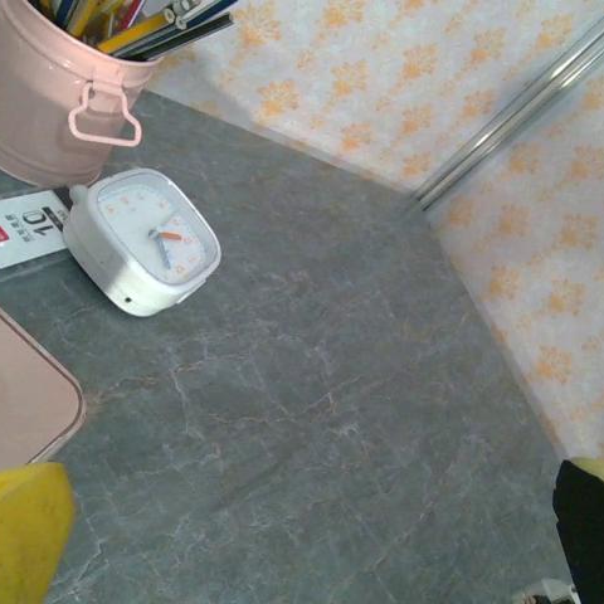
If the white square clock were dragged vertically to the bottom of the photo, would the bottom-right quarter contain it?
No.

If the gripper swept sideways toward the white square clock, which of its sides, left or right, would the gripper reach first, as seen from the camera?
Right.

